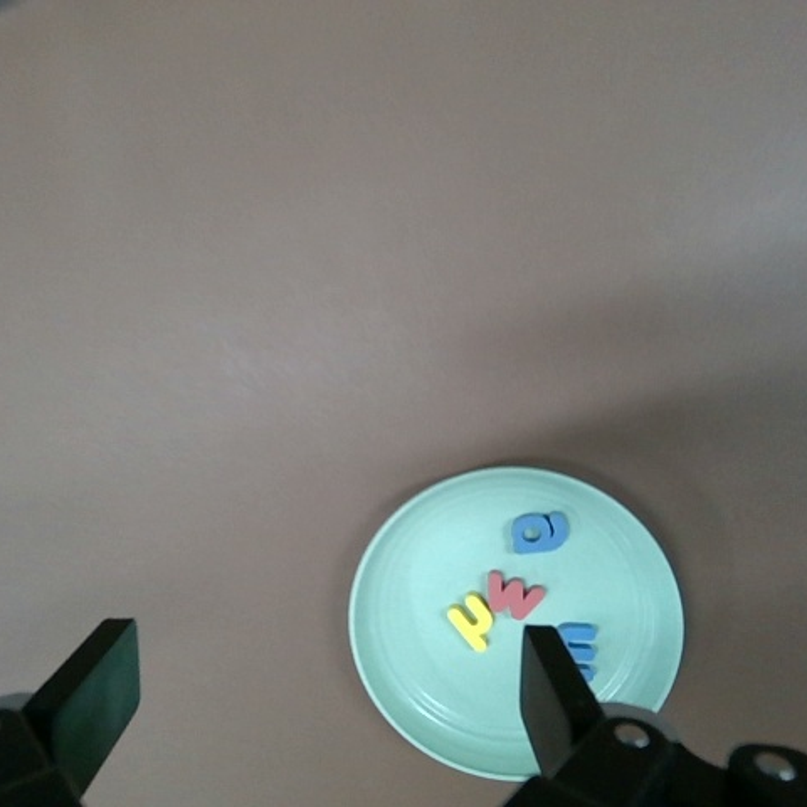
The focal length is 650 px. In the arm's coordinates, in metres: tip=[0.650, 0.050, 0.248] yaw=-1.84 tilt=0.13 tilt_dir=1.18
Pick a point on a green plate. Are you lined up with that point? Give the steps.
Green plate: pixel (448, 696)
Where the gripper would land: (411, 477)
Error right in the picture ≈ 0.022 m
Error up in the picture ≈ -0.144 m
Picture right, in the arm's axes = (cos(yaw), sin(yaw)) = (cos(-1.84), sin(-1.84)) = (-0.266, -0.964)
Picture up, in the arm's axes = (-sin(yaw), cos(yaw)) = (0.964, -0.266)
Move = error right * picture right + error up * picture up = 0.022 * (-0.266, -0.964) + (-0.144) * (0.964, -0.266) = (-0.145, 0.017) m
Goal = tip + move = (0.650, 0.050) + (-0.145, 0.017) = (0.505, 0.067) m
Distance to move = sqrt((-0.145)^2 + 0.017^2) = 0.146 m
Lined up (within 0.02 m)? 0.146 >= 0.02, so no
